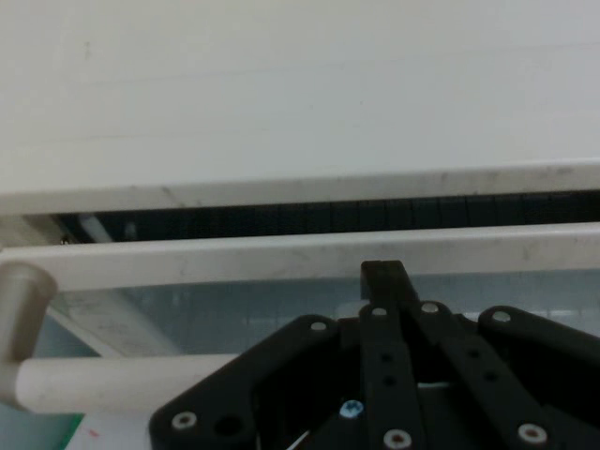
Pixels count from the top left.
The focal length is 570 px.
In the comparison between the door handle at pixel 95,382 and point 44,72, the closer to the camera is the door handle at pixel 95,382.
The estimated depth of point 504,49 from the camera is 0.210 metres.
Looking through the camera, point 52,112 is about 0.216 metres away.
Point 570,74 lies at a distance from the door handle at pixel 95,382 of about 0.191 metres.
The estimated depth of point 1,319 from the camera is 0.191 metres.
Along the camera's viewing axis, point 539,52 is 0.208 metres out.
